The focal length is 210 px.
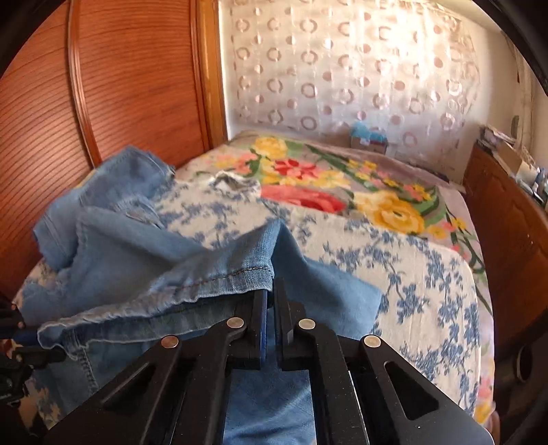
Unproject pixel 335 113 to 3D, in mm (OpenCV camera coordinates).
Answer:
(584, -984, 1569)

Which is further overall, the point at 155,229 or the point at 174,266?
the point at 155,229

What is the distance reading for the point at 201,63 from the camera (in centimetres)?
87.8

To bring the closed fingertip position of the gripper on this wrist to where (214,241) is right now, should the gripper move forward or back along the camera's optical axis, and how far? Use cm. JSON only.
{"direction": "forward", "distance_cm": 12.5}

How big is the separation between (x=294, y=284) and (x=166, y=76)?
1.102 metres

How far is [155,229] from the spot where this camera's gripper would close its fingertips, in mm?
123

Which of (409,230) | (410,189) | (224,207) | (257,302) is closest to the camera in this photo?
(257,302)

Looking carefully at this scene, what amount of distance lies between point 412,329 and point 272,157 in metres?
1.014

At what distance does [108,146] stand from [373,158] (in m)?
1.296

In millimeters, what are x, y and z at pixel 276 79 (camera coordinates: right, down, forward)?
(77, -1331, 1568)

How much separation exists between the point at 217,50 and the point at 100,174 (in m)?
1.994

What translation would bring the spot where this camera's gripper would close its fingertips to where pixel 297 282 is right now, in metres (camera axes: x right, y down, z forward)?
(0.021, 0.005, 0.023)

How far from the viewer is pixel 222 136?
6.938 feet

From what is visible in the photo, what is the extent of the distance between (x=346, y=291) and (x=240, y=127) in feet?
7.325

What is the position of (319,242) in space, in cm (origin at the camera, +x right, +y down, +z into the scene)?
(6.1, 1.9, 24.7)

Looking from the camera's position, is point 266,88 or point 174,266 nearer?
point 174,266

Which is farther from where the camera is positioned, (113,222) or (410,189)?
(410,189)

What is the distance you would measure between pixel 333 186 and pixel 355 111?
3.716ft

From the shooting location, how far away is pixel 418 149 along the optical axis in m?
1.378

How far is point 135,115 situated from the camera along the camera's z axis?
697mm

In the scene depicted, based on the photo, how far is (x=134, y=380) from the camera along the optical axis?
4.1 centimetres

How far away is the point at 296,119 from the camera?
1761mm

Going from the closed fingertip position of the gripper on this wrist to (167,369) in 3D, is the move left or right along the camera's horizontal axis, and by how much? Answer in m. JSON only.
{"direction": "left", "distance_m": 0.033}

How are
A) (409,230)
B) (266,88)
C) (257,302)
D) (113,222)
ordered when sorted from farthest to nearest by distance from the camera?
(266,88)
(409,230)
(113,222)
(257,302)

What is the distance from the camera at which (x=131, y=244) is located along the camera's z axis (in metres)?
0.171

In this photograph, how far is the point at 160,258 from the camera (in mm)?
163

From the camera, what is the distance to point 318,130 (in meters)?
1.742
